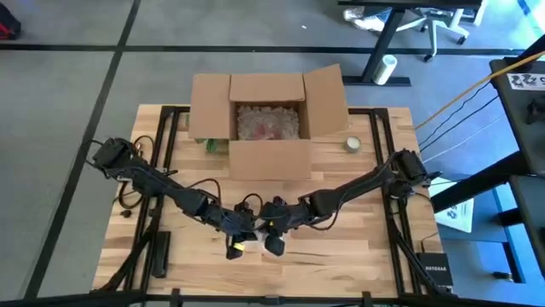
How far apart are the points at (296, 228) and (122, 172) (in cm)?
49.5
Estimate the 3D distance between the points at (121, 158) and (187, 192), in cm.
18.9
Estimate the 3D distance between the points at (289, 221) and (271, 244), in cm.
11.8
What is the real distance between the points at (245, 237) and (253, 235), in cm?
5.4
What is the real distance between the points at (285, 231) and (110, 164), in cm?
51.4
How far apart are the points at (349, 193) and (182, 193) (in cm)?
44.0
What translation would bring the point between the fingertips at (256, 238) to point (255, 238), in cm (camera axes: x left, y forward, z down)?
0.5, -1.5, -0.5
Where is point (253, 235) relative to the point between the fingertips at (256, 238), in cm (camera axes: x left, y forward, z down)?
1.0, -1.9, -1.4
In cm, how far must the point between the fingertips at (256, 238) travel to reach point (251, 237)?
3.6
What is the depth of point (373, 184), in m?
0.671
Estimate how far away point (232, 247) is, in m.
0.793
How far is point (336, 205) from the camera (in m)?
0.708
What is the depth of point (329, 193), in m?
0.723
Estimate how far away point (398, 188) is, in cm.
89.7
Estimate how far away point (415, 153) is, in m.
0.692
